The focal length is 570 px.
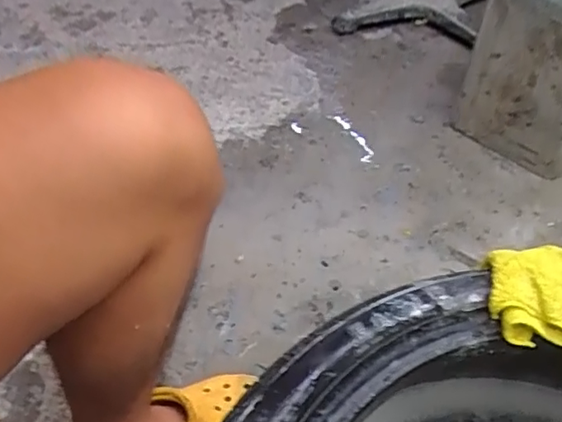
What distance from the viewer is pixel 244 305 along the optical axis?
2.677 feet

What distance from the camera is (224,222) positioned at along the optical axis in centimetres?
95.1

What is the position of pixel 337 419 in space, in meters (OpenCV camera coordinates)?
(0.045, 0.165, 0.434)

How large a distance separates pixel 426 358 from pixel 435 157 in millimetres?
662

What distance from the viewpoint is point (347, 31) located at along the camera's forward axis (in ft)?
4.69

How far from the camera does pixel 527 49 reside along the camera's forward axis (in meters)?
1.00

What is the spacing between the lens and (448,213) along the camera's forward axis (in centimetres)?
93.4

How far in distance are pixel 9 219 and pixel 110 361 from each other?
0.527 feet

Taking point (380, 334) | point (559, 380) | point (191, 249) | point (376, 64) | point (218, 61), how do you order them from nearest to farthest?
point (191, 249), point (380, 334), point (559, 380), point (218, 61), point (376, 64)

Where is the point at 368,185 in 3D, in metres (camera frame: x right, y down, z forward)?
(0.155, -0.043, 0.996)

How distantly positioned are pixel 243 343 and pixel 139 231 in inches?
18.30

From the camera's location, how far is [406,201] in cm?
97.7

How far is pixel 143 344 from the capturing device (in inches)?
16.55

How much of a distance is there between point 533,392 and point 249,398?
0.42 meters

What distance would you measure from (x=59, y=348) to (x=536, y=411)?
1.834ft

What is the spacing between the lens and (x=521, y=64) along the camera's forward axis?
1.01 metres

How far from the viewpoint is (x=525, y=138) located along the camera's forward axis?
41.41 inches

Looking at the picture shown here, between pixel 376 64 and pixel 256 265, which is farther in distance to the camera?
pixel 376 64

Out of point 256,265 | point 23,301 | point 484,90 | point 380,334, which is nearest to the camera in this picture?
point 23,301

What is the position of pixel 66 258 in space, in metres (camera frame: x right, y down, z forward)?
(-0.114, 0.026, 0.313)

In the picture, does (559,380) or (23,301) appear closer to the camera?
(23,301)

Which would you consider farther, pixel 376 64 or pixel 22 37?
pixel 376 64

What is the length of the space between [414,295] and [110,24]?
45.44 inches
